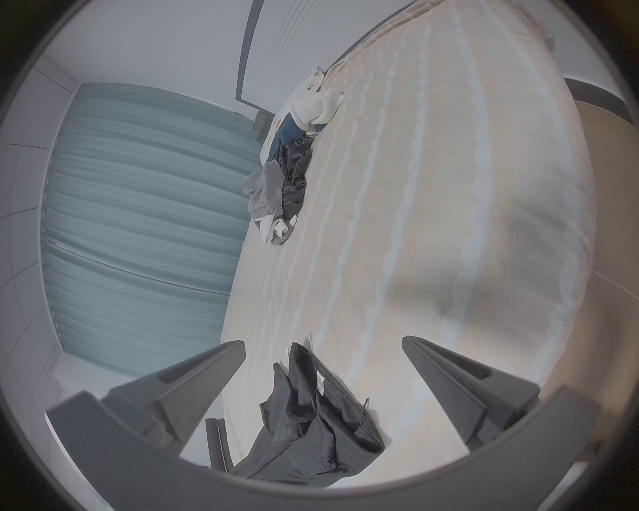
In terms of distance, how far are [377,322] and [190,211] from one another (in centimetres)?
169.3

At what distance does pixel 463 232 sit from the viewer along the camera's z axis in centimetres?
11.1

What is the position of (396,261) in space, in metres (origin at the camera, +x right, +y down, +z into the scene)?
(0.076, 0.006, 0.163)

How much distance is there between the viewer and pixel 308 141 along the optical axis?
0.474m

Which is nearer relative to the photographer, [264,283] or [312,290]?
[312,290]

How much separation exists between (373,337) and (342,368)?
2.48 inches

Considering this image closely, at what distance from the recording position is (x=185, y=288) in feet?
4.645

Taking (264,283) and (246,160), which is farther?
(246,160)

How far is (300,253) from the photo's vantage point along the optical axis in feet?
1.164

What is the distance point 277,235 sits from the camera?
45.0 centimetres

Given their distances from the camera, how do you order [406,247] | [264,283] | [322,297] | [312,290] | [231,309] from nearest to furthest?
[406,247] → [322,297] → [312,290] → [264,283] → [231,309]

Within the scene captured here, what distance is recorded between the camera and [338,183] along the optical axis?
0.292m

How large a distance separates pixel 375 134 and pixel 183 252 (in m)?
1.742

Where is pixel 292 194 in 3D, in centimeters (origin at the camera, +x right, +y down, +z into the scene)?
(-6.5, -14.8, 39.9)

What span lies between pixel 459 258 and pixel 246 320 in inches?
27.31

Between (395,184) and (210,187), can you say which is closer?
(395,184)

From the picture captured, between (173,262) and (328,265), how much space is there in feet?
5.657

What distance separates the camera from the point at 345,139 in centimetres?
31.0

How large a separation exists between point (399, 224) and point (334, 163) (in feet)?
0.735

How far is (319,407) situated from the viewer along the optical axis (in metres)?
0.176

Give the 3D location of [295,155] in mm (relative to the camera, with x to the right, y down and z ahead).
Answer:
(-70, -291, 456)

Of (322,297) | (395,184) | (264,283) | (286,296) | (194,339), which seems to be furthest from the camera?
(194,339)

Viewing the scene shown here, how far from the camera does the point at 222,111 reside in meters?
1.115
